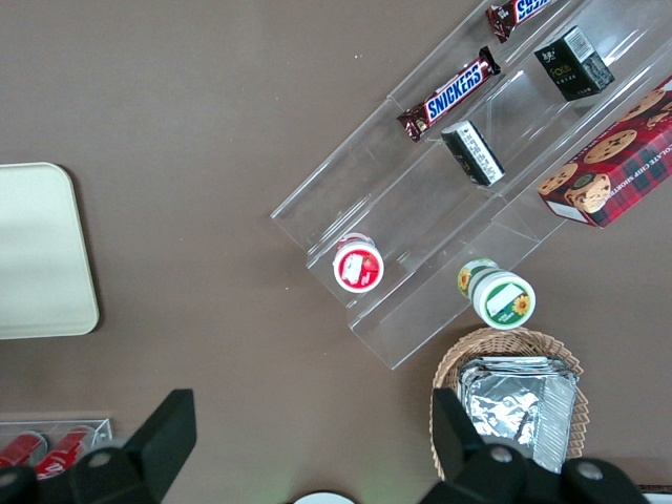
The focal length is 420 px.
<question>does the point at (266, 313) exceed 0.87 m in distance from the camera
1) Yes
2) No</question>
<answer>2)</answer>
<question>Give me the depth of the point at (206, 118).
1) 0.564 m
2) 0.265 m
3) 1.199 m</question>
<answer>1)</answer>
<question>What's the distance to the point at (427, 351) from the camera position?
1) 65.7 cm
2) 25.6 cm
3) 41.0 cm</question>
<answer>1)</answer>
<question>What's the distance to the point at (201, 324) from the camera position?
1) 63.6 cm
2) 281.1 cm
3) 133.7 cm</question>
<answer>1)</answer>
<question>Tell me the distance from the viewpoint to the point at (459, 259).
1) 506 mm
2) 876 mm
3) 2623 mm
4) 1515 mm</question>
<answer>1)</answer>
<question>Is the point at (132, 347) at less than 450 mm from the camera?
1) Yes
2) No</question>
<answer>2)</answer>
